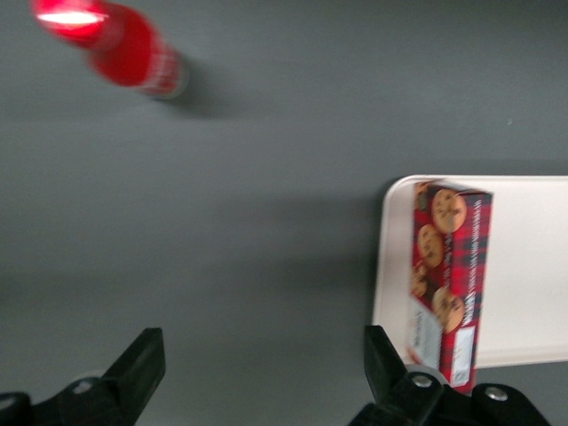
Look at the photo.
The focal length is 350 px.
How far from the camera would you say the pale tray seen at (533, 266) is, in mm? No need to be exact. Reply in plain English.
Along the camera's viewing axis, the pale tray seen at (533, 266) is 447 mm out.
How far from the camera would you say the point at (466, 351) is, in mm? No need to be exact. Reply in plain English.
Along the camera's viewing axis, the point at (466, 351) is 343 mm out.
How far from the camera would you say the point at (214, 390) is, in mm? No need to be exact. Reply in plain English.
Along the camera's viewing axis, the point at (214, 390) is 427 mm out.
